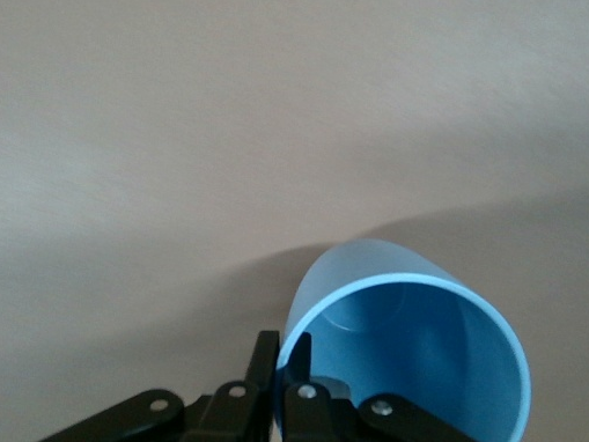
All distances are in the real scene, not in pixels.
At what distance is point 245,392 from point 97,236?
0.170m

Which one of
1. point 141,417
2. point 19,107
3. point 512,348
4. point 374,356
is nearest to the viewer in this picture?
point 141,417

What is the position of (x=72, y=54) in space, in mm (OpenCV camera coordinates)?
(-120, -90, 243)

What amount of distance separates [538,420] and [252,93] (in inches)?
10.35

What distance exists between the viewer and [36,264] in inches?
10.12

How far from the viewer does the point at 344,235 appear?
0.849 ft

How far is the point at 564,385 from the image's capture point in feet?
0.892

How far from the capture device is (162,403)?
0.116 metres

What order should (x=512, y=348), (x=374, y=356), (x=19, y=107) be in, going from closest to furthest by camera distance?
(x=512, y=348), (x=374, y=356), (x=19, y=107)

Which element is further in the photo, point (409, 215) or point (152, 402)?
point (409, 215)

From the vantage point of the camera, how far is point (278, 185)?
0.835 feet

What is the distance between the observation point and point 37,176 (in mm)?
251

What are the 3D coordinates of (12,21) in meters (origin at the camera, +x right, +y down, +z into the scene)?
(-0.151, -0.107, 0.240)

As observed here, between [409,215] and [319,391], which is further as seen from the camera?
[409,215]

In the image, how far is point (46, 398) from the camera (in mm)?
267

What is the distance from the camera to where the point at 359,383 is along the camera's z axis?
8.01 inches

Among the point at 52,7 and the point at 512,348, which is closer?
the point at 512,348

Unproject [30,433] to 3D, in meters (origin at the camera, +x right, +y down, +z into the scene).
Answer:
(-0.153, 0.124, 0.269)

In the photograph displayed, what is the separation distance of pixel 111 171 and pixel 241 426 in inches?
7.29

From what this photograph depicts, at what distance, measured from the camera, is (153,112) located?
0.813ft

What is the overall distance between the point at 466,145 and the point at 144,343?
21.9 cm

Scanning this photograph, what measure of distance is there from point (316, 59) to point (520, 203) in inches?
5.71

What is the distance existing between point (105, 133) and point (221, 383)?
157 millimetres
